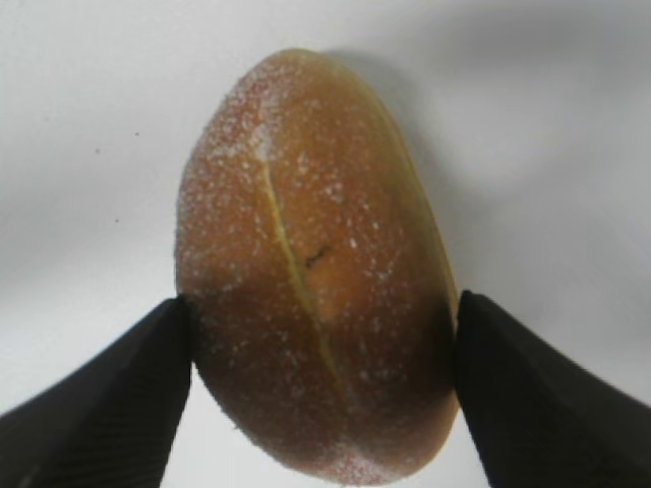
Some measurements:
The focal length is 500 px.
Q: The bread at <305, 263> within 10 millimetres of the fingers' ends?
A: No
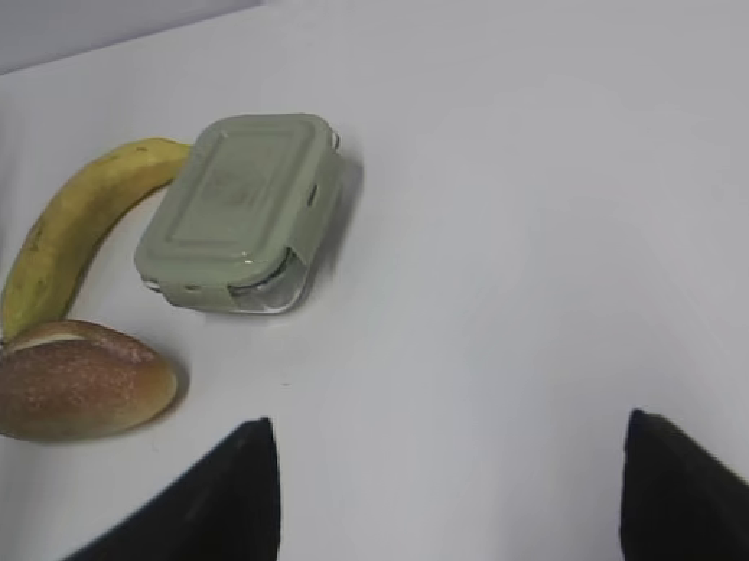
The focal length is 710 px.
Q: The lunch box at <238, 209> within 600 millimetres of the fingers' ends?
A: Yes
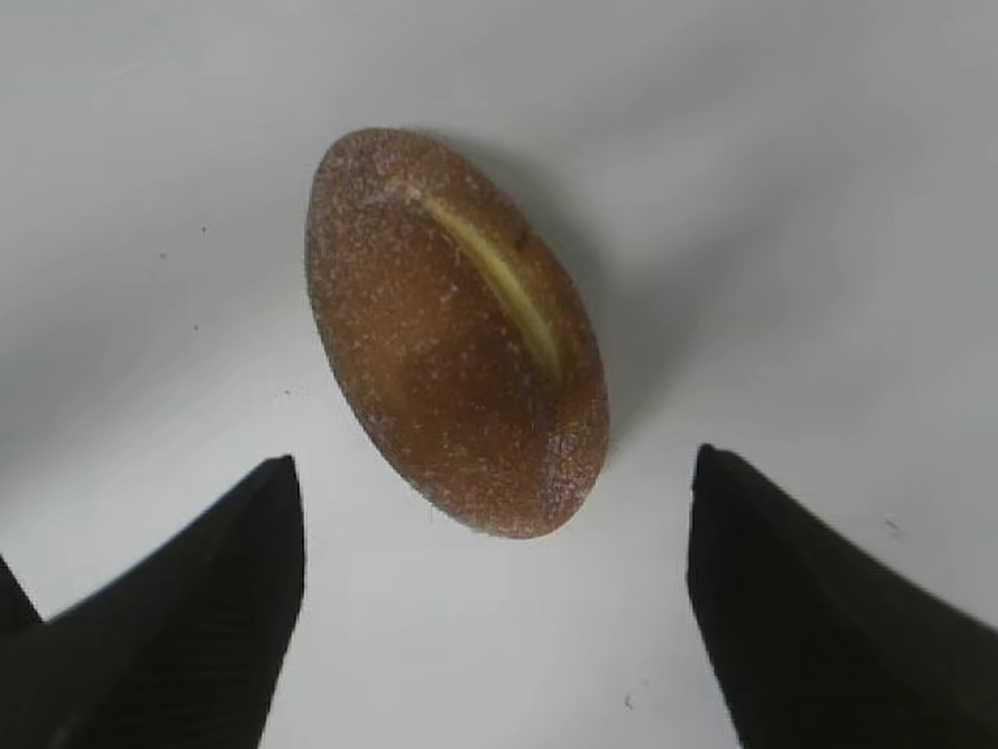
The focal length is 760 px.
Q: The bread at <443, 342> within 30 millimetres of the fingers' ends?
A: No
